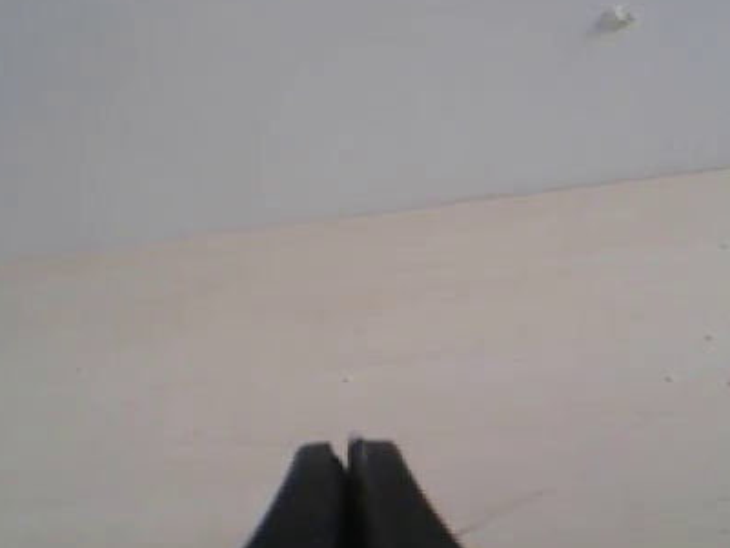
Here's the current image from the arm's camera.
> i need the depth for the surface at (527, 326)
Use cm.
Looks like 54.0 cm.
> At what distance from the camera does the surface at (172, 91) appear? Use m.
Looks like 0.648 m.
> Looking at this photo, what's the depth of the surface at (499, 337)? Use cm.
I'd say 53.2 cm.
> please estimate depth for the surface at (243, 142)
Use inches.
Maybe 26.4 in.
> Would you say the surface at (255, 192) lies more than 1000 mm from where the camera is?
No
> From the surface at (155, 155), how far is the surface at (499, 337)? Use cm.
Roughly 30.6 cm.
